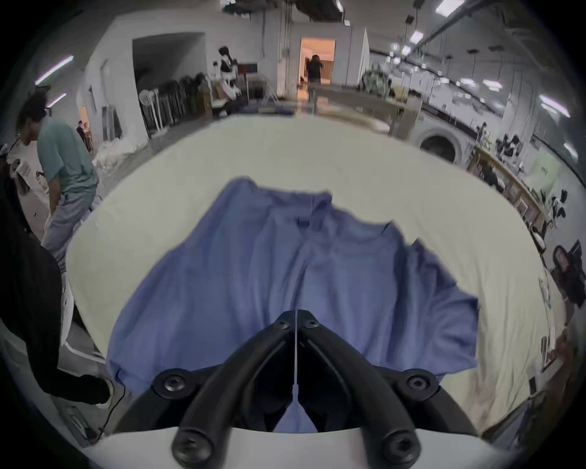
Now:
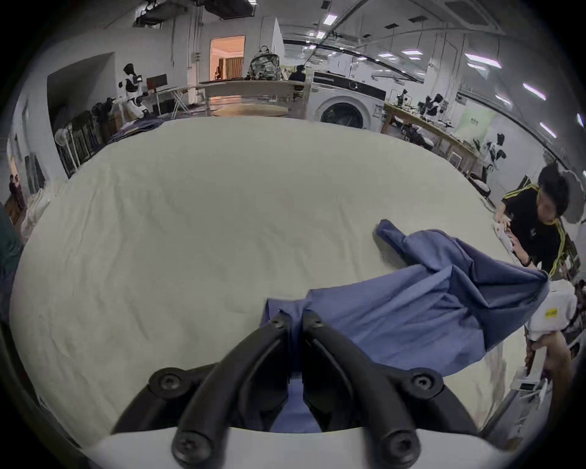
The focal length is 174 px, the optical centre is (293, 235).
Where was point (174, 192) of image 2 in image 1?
[374, 192]
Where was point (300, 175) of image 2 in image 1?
[444, 206]
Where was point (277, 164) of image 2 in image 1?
[428, 193]
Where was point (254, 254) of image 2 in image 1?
[440, 254]
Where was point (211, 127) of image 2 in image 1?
[354, 135]
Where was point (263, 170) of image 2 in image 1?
[423, 195]
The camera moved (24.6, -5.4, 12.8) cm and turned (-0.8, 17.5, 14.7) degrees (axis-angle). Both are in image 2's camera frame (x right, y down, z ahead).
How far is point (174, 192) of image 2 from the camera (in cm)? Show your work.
Same point in image 1: (374, 192)
Lens distortion: too large to triangulate
Depth ≈ 25.5 cm
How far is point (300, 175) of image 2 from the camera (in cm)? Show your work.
Same point in image 1: (444, 206)
Lens distortion: too large to triangulate
Depth ≈ 33.8 cm
